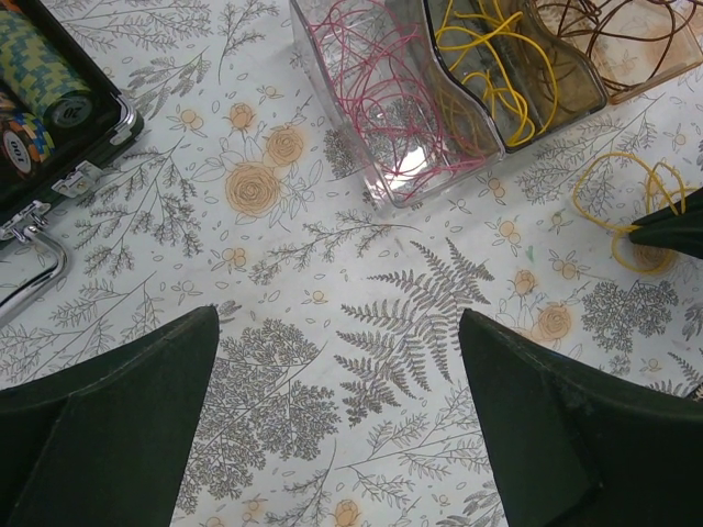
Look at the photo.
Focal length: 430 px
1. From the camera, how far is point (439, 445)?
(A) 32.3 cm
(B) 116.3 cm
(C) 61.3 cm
(A)
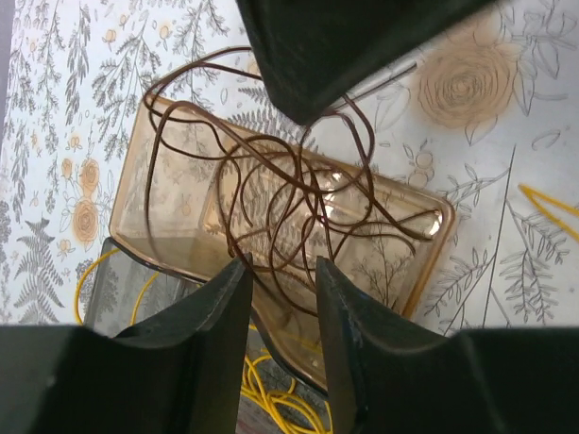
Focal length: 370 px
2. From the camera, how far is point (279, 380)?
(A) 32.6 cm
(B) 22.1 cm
(B)
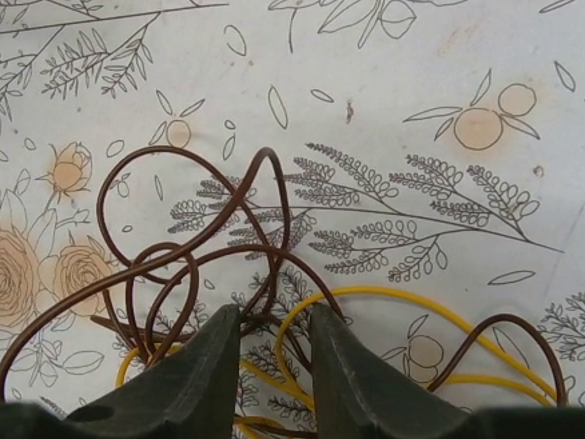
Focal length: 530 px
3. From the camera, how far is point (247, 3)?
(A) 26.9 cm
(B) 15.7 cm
(B)
